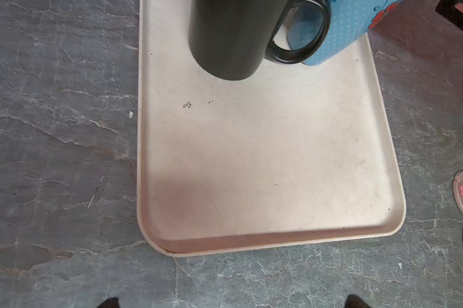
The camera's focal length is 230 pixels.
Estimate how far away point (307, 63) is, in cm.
26.4
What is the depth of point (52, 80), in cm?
19.2
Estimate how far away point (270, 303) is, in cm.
19.7
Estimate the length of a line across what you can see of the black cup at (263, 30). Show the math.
True span ≈ 12.4 cm
Endpoints: (189, 30), (327, 30)
Span in pixels = 327 − 189 = 138 px
